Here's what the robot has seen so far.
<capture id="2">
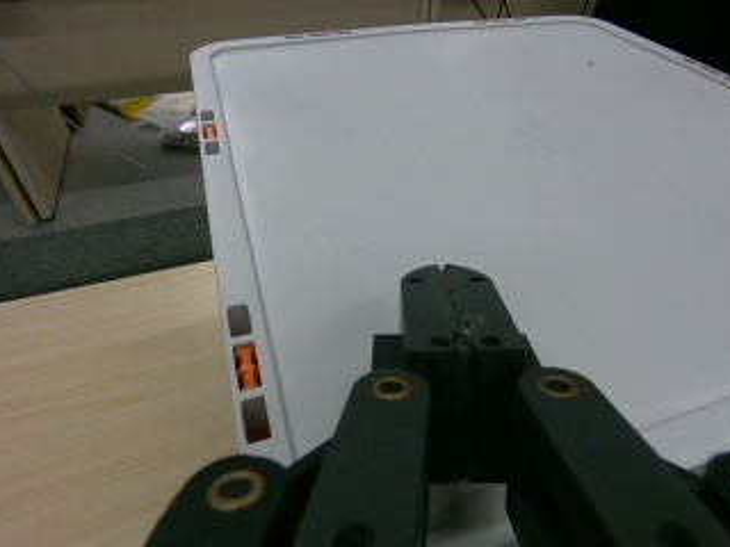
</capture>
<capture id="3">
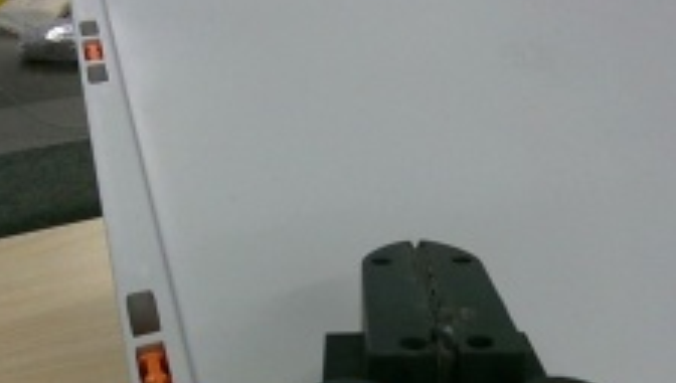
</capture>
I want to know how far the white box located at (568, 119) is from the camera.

around 16.7 cm

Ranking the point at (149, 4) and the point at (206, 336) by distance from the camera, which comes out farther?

the point at (149, 4)

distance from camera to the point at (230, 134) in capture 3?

around 15.3 cm

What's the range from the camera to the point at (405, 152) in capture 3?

around 15.1 cm

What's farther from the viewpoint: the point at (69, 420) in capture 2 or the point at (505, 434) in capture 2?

the point at (69, 420) in capture 2

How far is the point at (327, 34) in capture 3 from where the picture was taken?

around 19.8 cm

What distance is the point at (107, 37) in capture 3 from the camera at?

around 18.9 cm

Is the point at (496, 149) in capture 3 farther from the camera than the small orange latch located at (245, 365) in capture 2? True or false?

true

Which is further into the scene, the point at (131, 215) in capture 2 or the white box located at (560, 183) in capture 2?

the point at (131, 215) in capture 2

